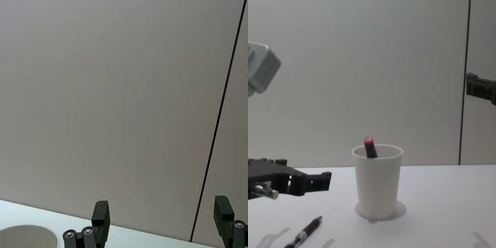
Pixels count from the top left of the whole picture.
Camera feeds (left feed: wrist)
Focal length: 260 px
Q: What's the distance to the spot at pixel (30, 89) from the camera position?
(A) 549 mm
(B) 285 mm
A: A
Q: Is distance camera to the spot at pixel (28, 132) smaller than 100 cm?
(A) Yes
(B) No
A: A
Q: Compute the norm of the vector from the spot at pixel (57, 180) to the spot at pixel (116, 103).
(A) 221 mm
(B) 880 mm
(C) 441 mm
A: A
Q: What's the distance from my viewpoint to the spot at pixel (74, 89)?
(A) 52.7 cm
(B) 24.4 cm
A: A
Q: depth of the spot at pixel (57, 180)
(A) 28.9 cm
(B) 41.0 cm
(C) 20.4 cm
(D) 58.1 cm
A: D
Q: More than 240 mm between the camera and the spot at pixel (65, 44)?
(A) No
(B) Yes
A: B
